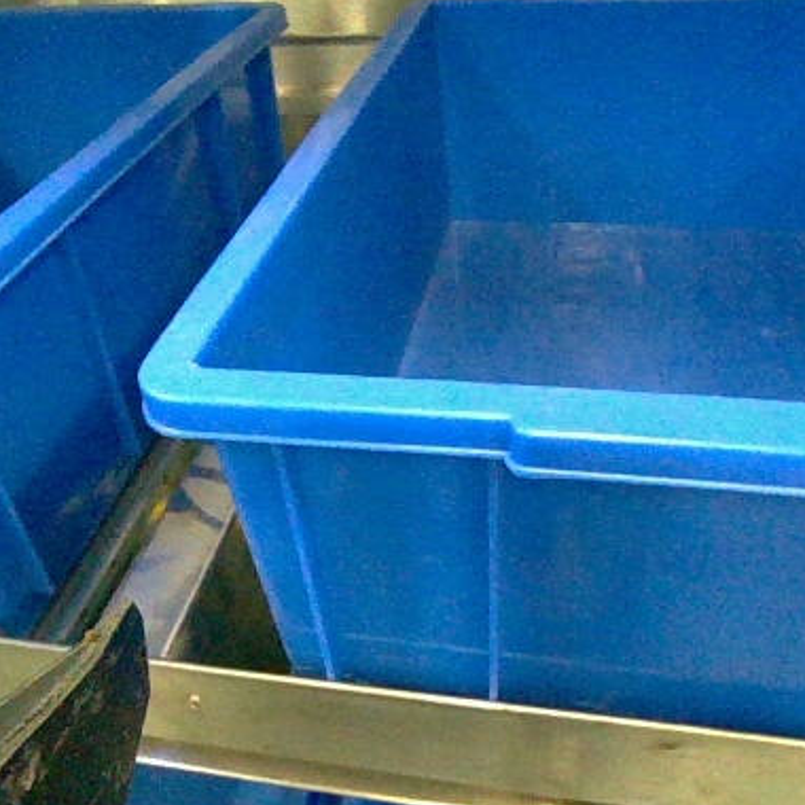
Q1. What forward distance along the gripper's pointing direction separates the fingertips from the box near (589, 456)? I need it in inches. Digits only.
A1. 4.6

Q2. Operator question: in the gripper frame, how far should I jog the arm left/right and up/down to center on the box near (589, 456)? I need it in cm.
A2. right: 3.6; down: 4.0

